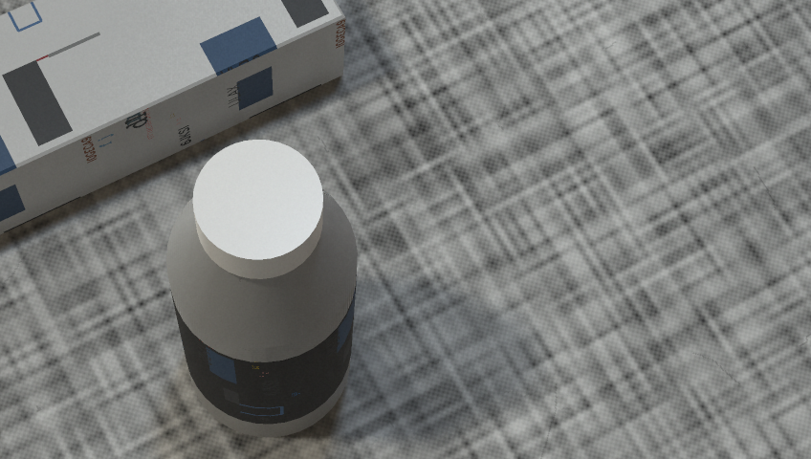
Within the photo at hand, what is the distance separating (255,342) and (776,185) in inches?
7.77

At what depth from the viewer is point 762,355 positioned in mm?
530

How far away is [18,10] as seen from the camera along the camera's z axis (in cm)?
51.5

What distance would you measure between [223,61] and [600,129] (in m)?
0.123

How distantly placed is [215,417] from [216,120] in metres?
0.091

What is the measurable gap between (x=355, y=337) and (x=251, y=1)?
10.4cm

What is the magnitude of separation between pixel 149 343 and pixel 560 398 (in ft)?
0.402

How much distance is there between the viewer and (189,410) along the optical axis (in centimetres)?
51.5

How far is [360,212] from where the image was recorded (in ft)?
1.773

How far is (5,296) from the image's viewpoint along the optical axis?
52.5 cm

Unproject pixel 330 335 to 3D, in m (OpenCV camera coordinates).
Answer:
(-0.019, 0.027, 0.448)

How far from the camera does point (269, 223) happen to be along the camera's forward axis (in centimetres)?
40.4

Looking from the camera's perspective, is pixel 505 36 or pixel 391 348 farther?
pixel 505 36

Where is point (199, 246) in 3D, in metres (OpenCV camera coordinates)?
(-0.049, 0.004, 0.421)

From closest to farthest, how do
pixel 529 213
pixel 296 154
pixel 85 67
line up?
pixel 296 154 → pixel 85 67 → pixel 529 213

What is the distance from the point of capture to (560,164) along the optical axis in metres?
0.550

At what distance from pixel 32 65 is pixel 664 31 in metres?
0.201

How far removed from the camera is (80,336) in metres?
0.521

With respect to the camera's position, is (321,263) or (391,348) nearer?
(321,263)

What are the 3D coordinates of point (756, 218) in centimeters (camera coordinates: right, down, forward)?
(10.9, -0.3, 54.6)

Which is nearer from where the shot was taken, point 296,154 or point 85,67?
point 296,154

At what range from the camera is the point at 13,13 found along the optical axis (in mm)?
515

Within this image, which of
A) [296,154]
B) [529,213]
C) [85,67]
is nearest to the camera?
[296,154]
